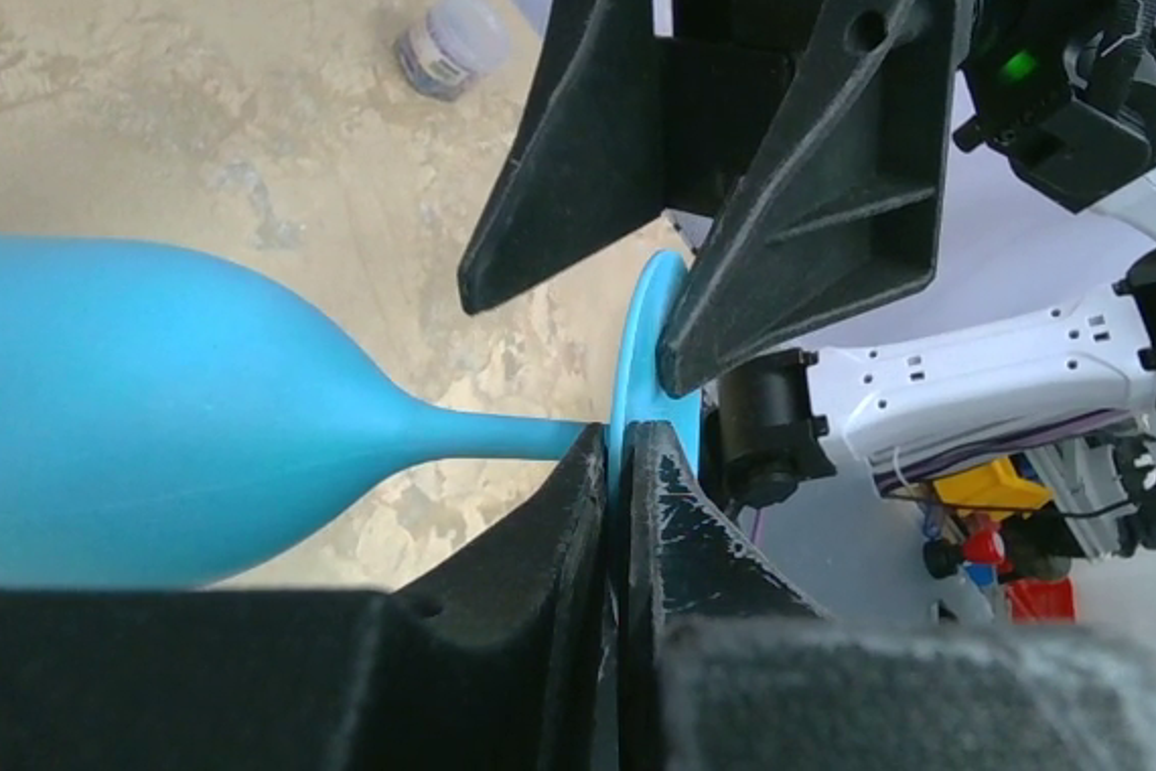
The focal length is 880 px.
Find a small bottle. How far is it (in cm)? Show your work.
Position in the image: (451, 45)
Opposite edges: (414, 88), (492, 10)
Size in the image = √((492 − 414)² + (88 − 10)²) = 110 px
Physical size ≈ 7.7 cm
Distance from the camera = focal length × physical size ÷ size in the image = 880 × 7.7 ÷ 110 = 61.6 cm
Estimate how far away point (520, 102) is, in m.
0.697
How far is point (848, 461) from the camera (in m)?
0.540
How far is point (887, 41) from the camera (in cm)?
17.4
